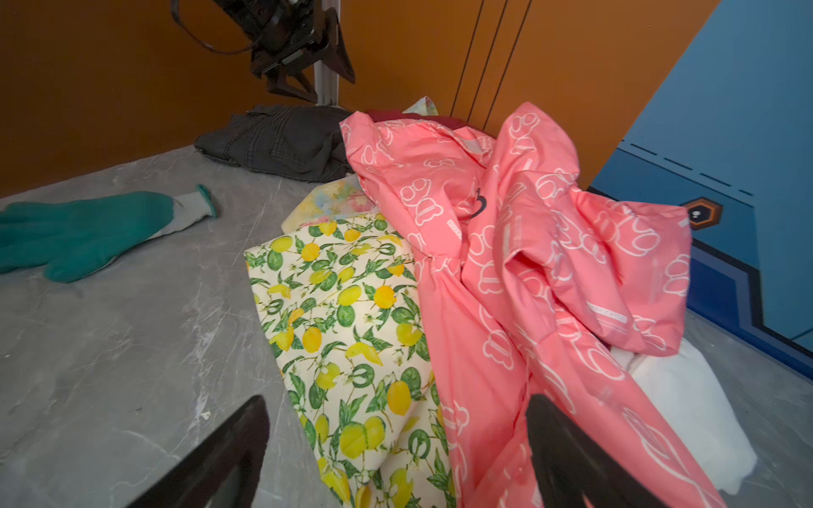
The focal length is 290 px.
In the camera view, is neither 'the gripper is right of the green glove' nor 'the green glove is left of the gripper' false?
yes
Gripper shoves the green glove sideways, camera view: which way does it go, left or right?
left
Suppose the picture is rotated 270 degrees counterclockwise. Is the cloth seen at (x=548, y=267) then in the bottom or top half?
bottom
